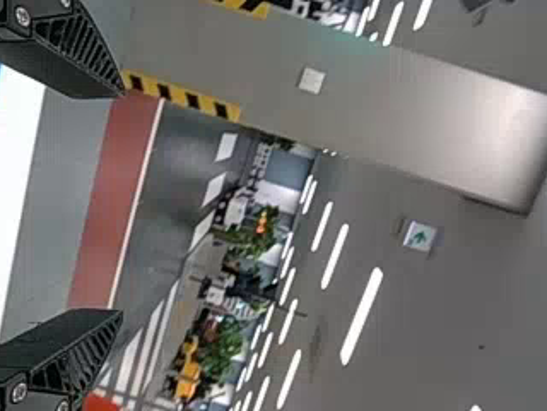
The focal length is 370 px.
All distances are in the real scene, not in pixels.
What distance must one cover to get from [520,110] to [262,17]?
1.61m

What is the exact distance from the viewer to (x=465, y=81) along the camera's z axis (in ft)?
7.18

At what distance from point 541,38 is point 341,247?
4.44m

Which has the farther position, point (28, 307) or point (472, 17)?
point (472, 17)

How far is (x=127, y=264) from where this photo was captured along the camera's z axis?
3.74 meters

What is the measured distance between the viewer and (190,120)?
171.39 inches

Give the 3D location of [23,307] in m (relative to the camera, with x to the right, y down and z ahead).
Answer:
(-1.423, 0.579, 2.033)

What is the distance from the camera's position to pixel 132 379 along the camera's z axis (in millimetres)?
5501

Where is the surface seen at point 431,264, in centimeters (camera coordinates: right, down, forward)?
(138.8, 52.0, 330.2)

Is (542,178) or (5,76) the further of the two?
(542,178)

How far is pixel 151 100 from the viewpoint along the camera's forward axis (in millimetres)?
3049

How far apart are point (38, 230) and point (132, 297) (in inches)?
99.59

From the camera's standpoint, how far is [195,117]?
14.852ft

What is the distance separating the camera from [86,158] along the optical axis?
220.5 centimetres

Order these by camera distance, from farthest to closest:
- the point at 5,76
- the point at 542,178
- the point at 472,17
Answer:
the point at 472,17 > the point at 542,178 > the point at 5,76

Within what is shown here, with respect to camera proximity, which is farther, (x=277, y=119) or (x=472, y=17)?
(x=472, y=17)

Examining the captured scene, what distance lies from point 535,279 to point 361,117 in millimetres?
1326

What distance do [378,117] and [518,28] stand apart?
189.1 cm

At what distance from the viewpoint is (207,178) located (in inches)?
259.01

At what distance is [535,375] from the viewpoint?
1.89 meters

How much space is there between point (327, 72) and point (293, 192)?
11.51 m

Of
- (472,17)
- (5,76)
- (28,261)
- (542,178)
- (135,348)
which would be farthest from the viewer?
(135,348)

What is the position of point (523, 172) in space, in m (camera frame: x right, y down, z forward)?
(1.495, -0.200, 2.251)
